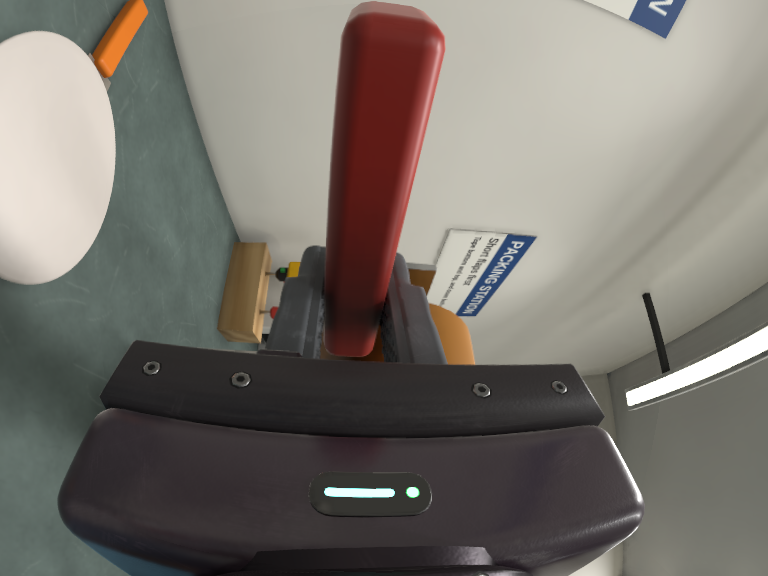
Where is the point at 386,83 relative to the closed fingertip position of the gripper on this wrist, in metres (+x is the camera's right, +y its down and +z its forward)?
(0.015, -0.032, -0.098)

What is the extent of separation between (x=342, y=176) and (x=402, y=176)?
0.01 m

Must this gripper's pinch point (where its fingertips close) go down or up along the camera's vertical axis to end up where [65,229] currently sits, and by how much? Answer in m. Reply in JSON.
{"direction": "up", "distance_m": 0.031}

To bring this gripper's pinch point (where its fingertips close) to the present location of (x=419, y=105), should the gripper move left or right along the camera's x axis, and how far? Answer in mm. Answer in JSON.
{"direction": "right", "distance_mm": 22}

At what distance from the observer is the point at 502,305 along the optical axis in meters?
1.06

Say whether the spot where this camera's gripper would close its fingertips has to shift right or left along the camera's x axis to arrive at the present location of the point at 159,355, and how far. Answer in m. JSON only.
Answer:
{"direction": "left", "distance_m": 0.036}

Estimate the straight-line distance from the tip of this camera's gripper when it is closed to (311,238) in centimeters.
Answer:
60.3

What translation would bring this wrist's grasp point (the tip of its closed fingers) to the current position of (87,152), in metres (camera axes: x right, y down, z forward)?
(-0.204, -0.091, 0.027)

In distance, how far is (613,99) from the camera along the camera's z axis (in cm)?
41.3

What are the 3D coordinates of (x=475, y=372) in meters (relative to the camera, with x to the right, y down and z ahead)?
(0.021, 0.019, 0.079)

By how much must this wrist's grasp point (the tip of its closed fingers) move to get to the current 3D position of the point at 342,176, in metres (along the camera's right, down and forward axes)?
(0.004, -0.018, -0.079)

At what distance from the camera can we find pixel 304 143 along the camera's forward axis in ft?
1.69

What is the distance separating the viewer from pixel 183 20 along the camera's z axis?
309mm

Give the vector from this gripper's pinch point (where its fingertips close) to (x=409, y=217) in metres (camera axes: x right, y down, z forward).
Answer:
(0.063, -0.127, 0.523)

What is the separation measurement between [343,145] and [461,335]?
0.462 feet

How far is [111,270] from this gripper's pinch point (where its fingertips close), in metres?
0.29

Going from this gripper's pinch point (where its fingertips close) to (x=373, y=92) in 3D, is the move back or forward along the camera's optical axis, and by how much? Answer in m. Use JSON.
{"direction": "back", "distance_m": 0.096}

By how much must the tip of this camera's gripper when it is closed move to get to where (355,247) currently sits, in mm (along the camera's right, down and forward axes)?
(6, -3, -61)

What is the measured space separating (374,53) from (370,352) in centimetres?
13.2

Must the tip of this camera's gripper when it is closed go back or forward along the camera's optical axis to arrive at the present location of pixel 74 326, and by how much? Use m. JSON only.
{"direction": "forward", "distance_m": 0.070}
